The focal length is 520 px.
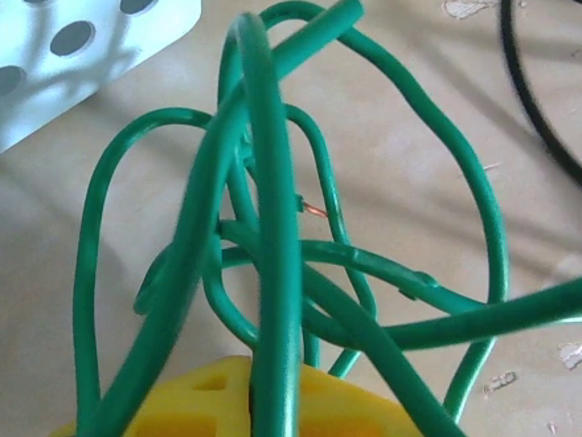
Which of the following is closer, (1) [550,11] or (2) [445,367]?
(2) [445,367]

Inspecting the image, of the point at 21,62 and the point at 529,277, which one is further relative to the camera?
the point at 529,277

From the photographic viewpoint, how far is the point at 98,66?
10.1 centimetres

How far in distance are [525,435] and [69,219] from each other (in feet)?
0.32

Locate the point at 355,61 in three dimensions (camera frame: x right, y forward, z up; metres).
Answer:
(0.015, 0.120, 0.036)

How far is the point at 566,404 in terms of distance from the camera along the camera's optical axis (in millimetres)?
103

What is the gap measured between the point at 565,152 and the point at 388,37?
1.84 inches

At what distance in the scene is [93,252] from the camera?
9.9 centimetres

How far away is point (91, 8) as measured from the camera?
85 mm

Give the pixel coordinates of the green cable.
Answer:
(269,178)

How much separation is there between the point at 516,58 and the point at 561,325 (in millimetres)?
60

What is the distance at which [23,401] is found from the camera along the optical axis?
0.09 m

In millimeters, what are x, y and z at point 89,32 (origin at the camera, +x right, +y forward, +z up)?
(-37, 90, 34)

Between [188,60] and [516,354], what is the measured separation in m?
0.09

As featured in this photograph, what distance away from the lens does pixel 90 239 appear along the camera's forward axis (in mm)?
99

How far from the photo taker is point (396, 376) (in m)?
0.06

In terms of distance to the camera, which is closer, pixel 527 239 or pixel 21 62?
pixel 21 62

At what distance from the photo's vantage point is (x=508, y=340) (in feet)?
0.34
